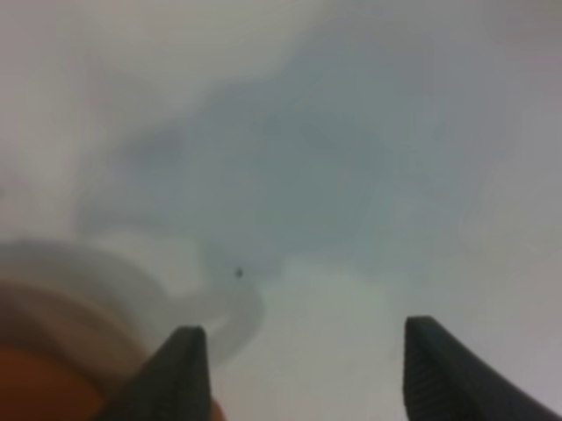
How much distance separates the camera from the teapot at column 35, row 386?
16.3 cm

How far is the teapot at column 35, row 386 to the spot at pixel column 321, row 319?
9.1 cm

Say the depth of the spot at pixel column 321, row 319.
17.9 cm

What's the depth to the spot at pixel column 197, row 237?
16.7 cm

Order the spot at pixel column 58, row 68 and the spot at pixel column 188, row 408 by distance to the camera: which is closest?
The spot at pixel column 188, row 408

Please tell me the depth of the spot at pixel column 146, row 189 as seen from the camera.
16.2 cm

